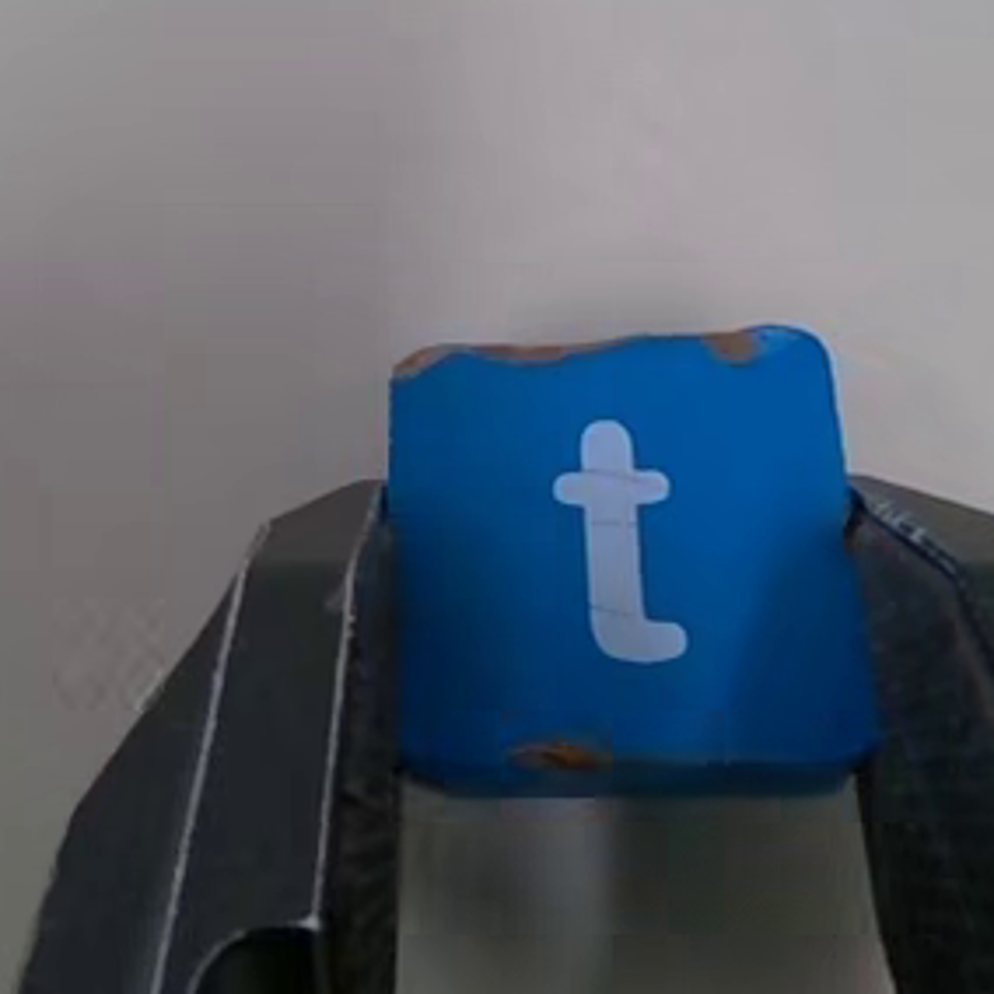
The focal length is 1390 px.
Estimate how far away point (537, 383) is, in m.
0.100
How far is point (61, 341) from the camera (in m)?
0.118
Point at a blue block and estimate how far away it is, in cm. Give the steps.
Pixel: (617, 516)
Edges: (612, 343), (641, 790)
Size in the image = √((641 - 612)² + (790 - 343)²) = 448 px
True size ≈ 3.2 cm
Depth = focal length × true size / size in the image = 1390 × 3.2 / 448 = 9.9 cm
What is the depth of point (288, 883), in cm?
6.2
